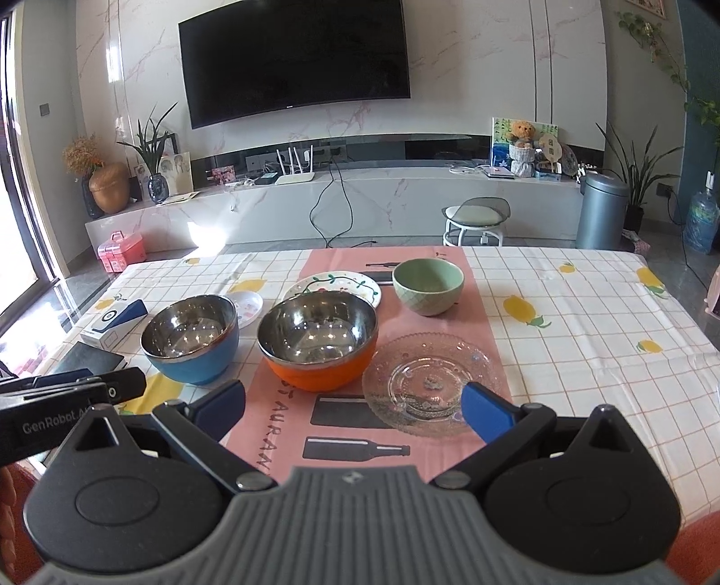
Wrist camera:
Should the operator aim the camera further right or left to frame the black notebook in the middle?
Left
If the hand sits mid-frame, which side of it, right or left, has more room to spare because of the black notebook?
Right
